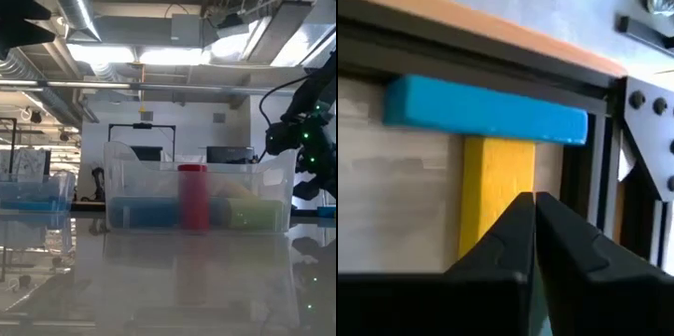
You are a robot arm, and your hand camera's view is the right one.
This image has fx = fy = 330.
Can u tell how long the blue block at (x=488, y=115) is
Roughly 0.085m.
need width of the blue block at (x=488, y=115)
Around 0.017m, I'd say.
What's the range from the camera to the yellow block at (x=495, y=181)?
0.129m, roughly.
